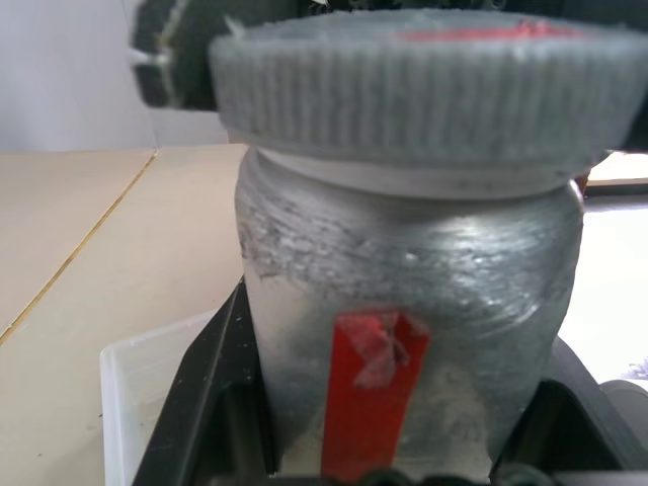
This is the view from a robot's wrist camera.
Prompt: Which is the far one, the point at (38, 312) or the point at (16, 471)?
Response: the point at (38, 312)

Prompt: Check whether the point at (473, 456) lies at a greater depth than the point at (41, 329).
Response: no

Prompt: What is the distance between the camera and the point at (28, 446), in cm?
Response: 21.6 centimeters

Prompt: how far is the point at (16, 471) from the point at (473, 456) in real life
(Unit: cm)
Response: 24.8 centimeters

